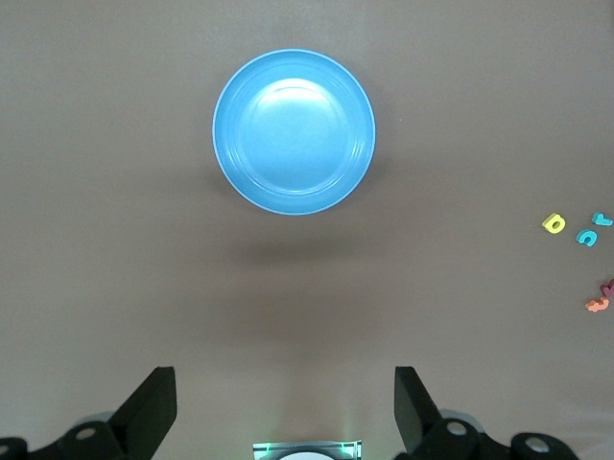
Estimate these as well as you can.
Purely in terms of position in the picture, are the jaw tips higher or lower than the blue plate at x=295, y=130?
Lower.
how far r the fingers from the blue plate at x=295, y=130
About 35.9 cm.
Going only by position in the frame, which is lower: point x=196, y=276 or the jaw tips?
The jaw tips.
